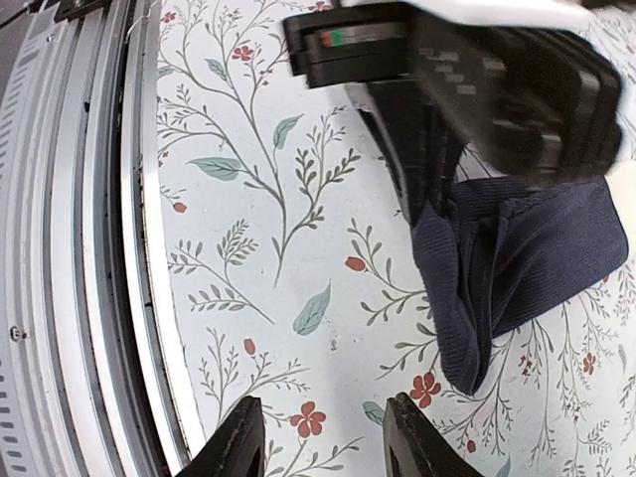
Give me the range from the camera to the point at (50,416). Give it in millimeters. 144 mm
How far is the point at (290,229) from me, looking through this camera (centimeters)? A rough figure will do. 18 cm
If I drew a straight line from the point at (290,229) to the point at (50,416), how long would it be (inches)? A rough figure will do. 8 in
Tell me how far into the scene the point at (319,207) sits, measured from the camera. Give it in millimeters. 185 mm
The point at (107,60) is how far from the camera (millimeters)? 214 mm
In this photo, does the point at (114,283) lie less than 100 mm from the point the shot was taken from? No
